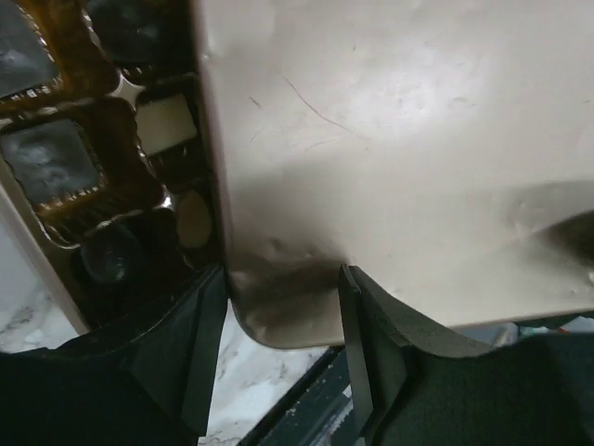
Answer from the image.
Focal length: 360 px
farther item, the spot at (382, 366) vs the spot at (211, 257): The spot at (211, 257).
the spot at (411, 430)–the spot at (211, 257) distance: 125mm.
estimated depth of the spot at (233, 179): 134mm.
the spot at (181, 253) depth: 163mm.
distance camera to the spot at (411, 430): 67mm.
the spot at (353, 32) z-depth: 123mm.
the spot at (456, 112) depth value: 135mm.
